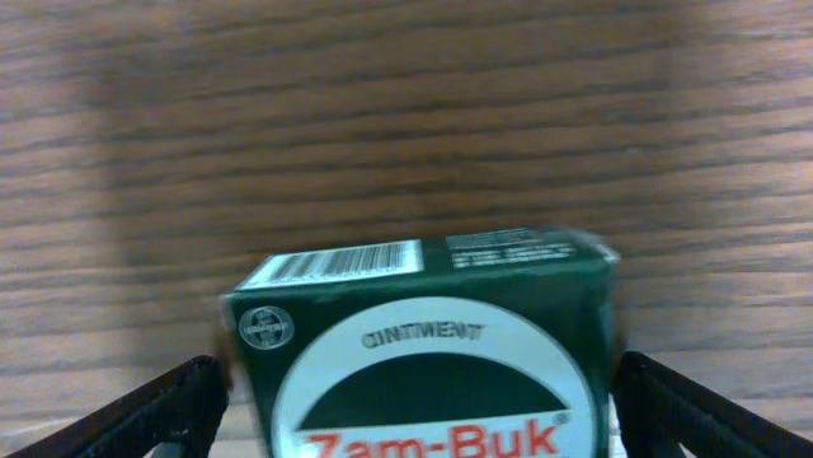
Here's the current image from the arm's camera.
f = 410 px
The planar move that aligns the end effector with the dark Zam-Buk ointment box at (424, 345) is 0.1 in right and 1.1 in up.
The dark Zam-Buk ointment box at (424, 345) is at a depth of 2.5 in.
